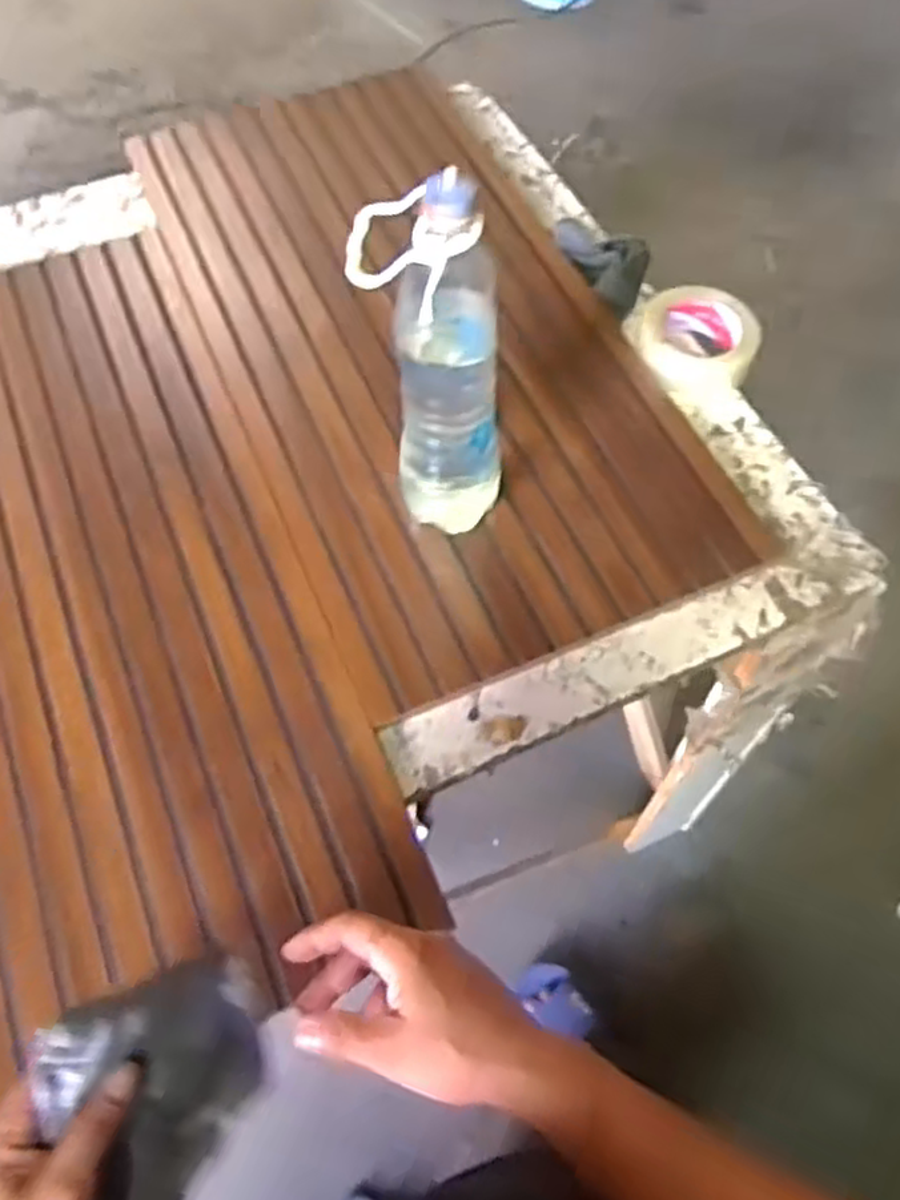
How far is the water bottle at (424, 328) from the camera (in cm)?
62.0
